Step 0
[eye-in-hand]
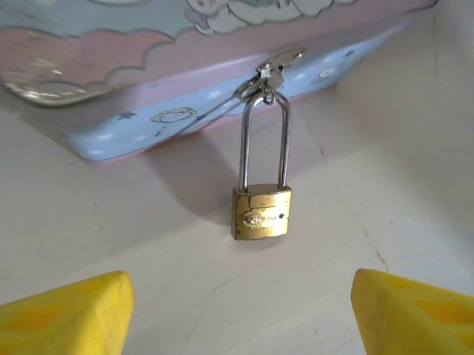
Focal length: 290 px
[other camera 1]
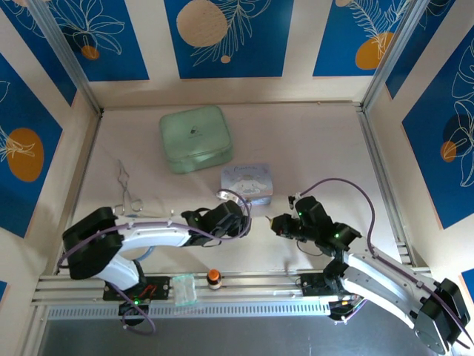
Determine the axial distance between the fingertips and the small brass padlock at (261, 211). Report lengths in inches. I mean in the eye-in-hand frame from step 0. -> About 2 inches
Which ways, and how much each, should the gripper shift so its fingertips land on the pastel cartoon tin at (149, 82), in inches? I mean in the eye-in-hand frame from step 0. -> Left by 1 inch, up by 2 inches, forward by 1 inch
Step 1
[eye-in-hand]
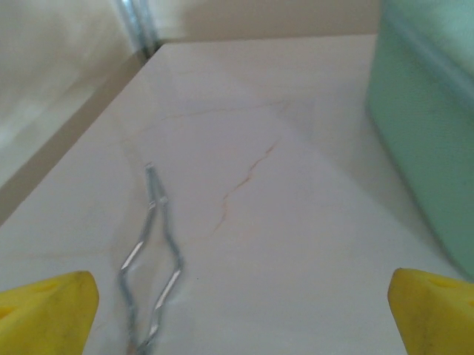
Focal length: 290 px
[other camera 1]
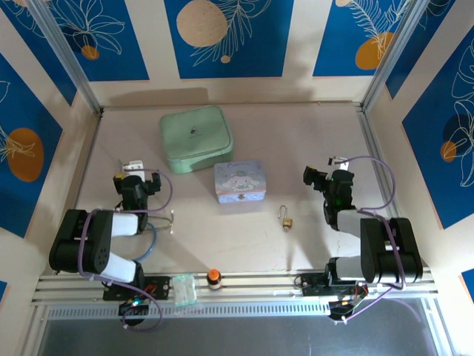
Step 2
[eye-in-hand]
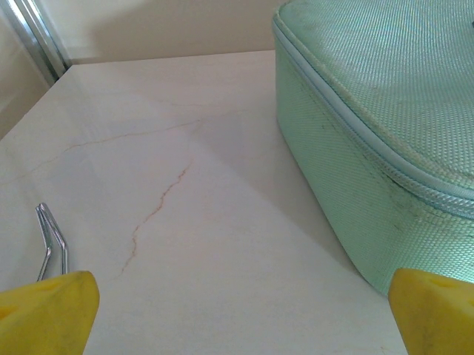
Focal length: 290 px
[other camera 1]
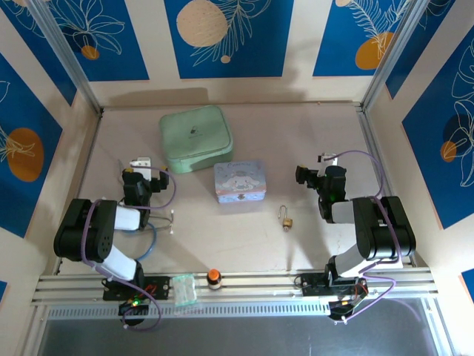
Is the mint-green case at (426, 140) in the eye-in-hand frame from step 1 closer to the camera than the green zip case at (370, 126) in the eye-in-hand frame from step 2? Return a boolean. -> False
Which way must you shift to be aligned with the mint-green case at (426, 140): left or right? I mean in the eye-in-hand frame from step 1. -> Right
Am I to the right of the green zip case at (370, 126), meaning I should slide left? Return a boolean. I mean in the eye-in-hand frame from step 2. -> False
